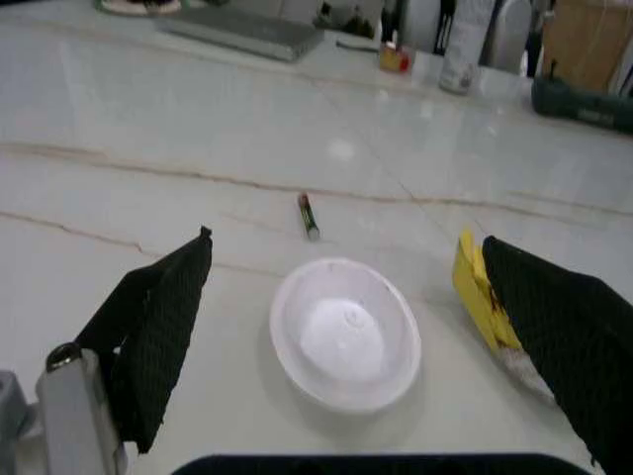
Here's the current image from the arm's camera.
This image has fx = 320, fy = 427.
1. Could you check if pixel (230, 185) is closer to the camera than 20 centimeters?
no
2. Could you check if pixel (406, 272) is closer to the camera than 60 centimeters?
yes
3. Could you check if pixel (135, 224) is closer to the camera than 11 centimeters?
no
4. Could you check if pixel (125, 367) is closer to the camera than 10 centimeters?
yes
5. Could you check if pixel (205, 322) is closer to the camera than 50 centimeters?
yes
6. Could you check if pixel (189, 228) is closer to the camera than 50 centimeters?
yes
